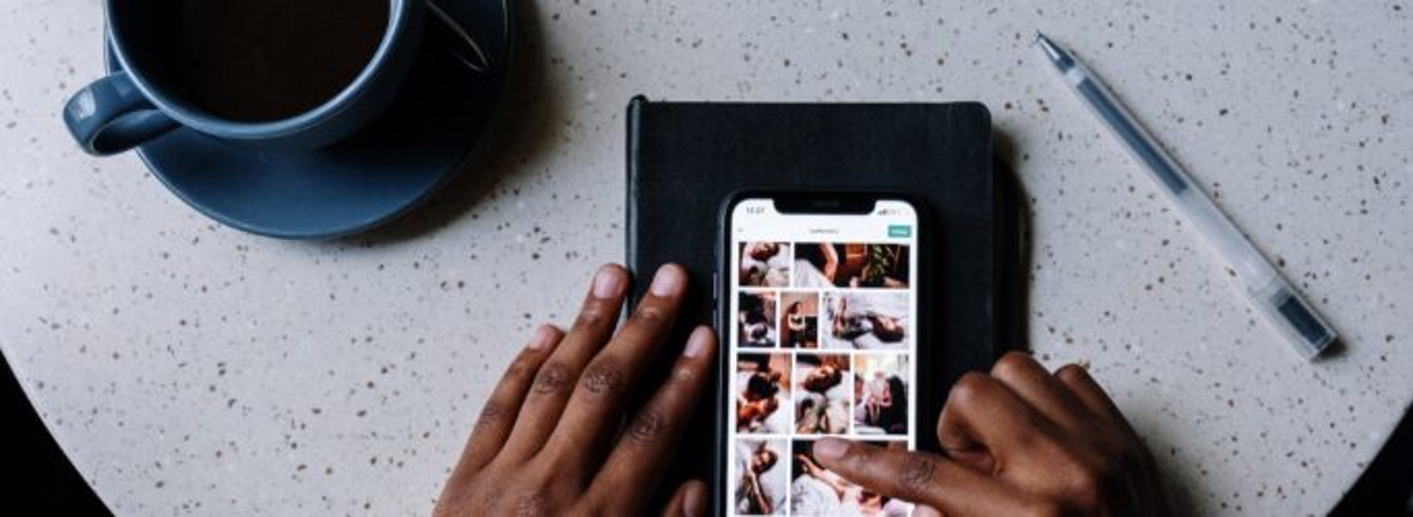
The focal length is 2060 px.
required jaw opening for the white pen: 0.01 metres
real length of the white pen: 0.15 metres
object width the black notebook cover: 0.14 metres
